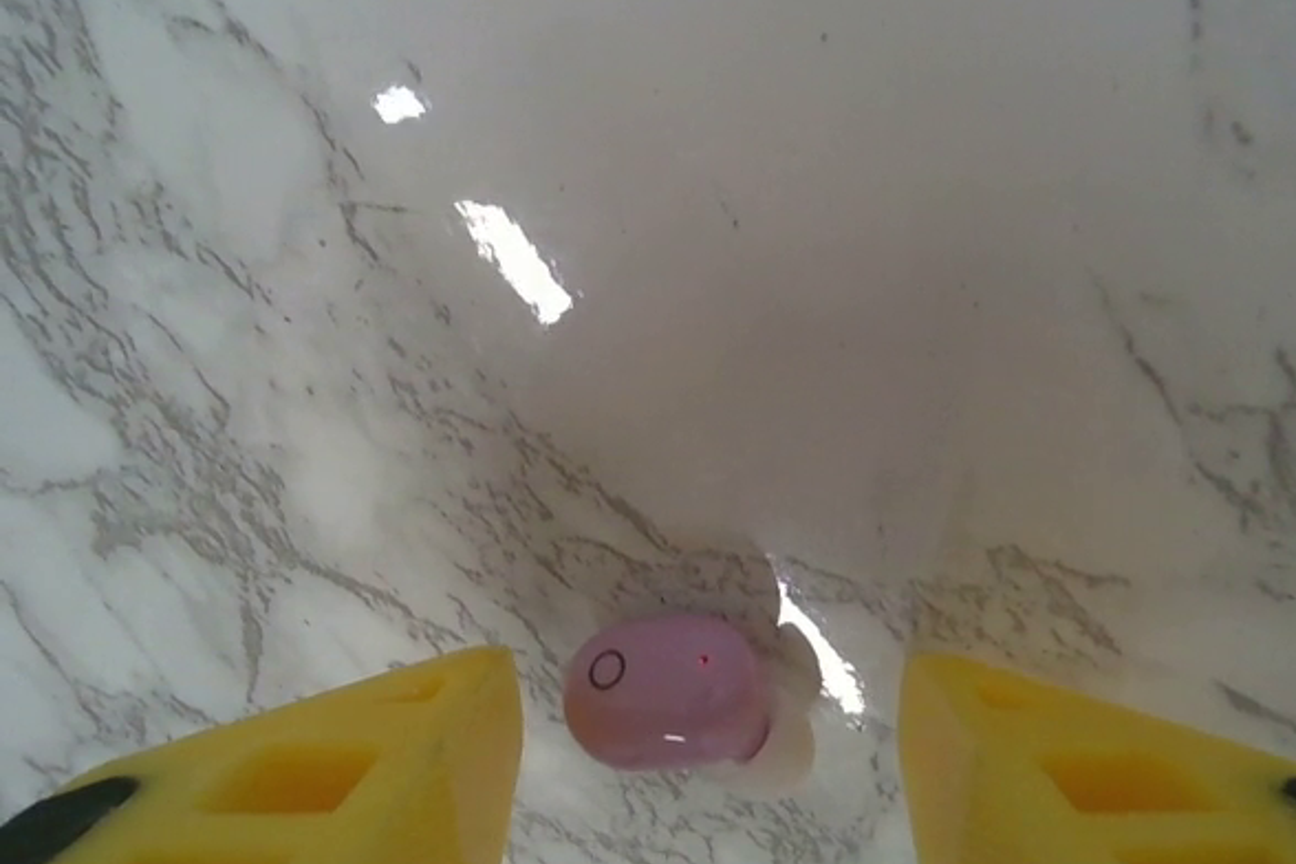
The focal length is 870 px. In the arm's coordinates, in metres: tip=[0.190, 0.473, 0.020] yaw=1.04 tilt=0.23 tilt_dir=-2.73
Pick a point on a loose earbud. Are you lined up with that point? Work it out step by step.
Loose earbud: pixel (668, 690)
Going straight down, the gripper lands at: (718, 677)
Gap right in the image: about -0.004 m
Gap up in the image: about 0.003 m
Image right, in the arm's axes = (cos(yaw), sin(yaw)) = (cos(1.04), sin(1.04)) = (0.506, 0.862)
Image up, in the arm's axes = (-sin(yaw), cos(yaw)) = (-0.862, 0.506)
Move = gap right * image right + gap up * image up = -0.004 * (0.506, 0.862) + 0.003 * (-0.862, 0.506) = (-0.005, -0.002) m
New position = tip + move = (0.190, 0.473) + (-0.005, -0.002) = (0.185, 0.471) m
Length of the move = sqrt((-0.005)^2 + (-0.002)^2) = 0.005 m
Lined up (within 0.02 m)? 0.005 < 0.02, so yes
